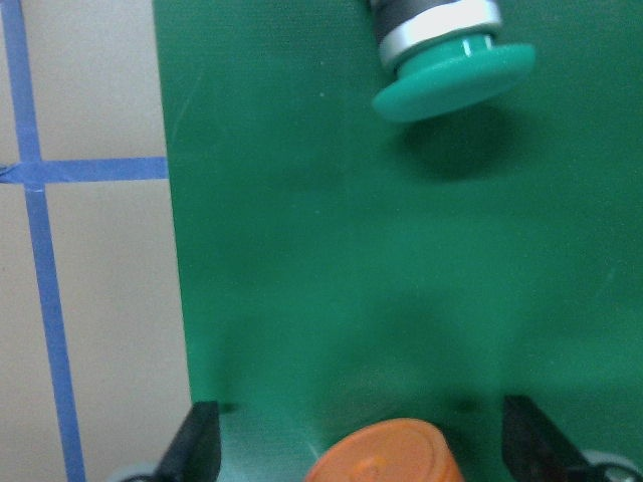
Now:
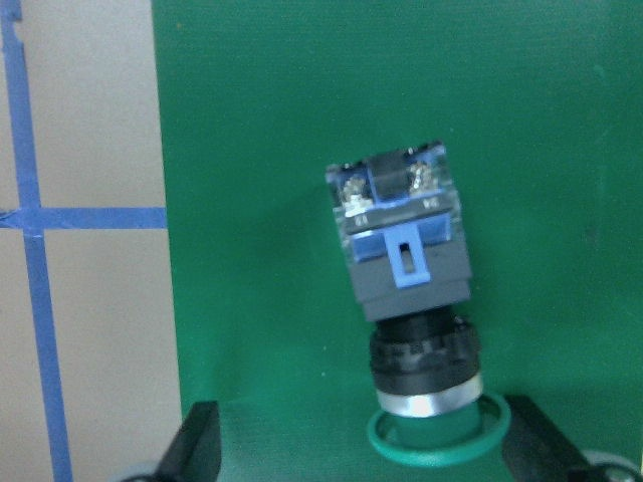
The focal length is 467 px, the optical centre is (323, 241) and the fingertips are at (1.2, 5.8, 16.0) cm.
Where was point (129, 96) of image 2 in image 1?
[127, 43]
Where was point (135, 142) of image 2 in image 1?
[135, 89]
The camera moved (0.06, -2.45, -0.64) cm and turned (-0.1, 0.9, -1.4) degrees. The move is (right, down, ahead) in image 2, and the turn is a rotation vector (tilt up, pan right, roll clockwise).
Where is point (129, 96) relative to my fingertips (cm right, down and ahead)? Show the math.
Match in image 1: (127, 43)
Lens distortion: small
Corrected for the turn = (127, 43) rotated by (0.1, -0.9, 1.4) degrees = (123, 36)
Disparity in y = 36 - 96 = -60 px
Pixels from centre = 36 - 241 = -205 px
Depth = (focal length * move down - pixels from centre * move ahead) / disparity = (467 * (-2.45) - (-205) * (-0.64)) / (-60) = (-1144.15 - 131.2) / (-60) = -1275.35 / (-60) = 21.3 cm
Right of the camera = (x - centre x) * depth / focal length = (129 - 323) * 21.3 / 467 = -8.8 cm
Down from the camera = (y - centre y) * depth / focal length = (96 - 241) * 21.3 / 467 = -6.6 cm
Offset = (right, down, depth) - fingertips = (-8.8, -6.6, 21.3) - (1.2, 5.8, 16.0) = (-10.0, -12.4, 5.3) cm
Between the fingers? no
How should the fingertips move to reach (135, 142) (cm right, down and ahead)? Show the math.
Match in image 1: (135, 89)
Lens distortion: small
Corrected for the turn = (135, 89) rotated by (0.1, -0.9, 1.4) degrees = (130, 82)
Disparity in y = 82 - 142 = -60 px
Pixels from centre = 82 - 241 = -159 px
Depth = (focal length * move down - pixels from centre * move ahead) / disparity = (467 * (-2.45) - (-159) * (-0.64)) / (-60) = (-1144.15 - 101.76) / (-60) = -1245.91 / (-60) = 20.8 cm
Right of the camera = (x - centre x) * depth / focal length = (135 - 323) * 20.8 / 467 = -8.4 cm
Down from the camera = (y - centre y) * depth / focal length = (142 - 241) * 20.8 / 467 = -4.4 cm
Offset = (right, down, depth) - fingertips = (-8.4, -4.4, 20.8) - (1.2, 5.8, 16.0) = (-9.6, -10.2, 4.8) cm
Between the fingers? no
